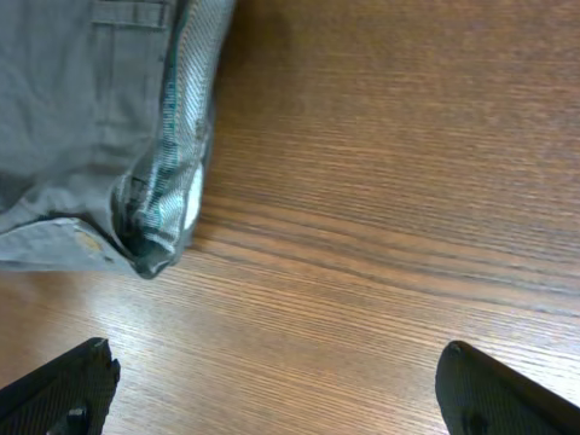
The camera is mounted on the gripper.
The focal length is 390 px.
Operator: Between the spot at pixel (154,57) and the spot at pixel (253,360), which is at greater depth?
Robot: The spot at pixel (253,360) is farther.
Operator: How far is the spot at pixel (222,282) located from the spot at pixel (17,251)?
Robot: That's roughly 12.0 centimetres.
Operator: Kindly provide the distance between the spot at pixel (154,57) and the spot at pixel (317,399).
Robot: It comes to 20.8 centimetres.
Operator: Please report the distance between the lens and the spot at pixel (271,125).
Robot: Close to 21.9 centimetres.
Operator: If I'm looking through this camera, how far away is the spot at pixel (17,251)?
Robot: That's 22.0 centimetres.
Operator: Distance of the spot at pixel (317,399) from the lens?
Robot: Close to 23.0 centimetres.
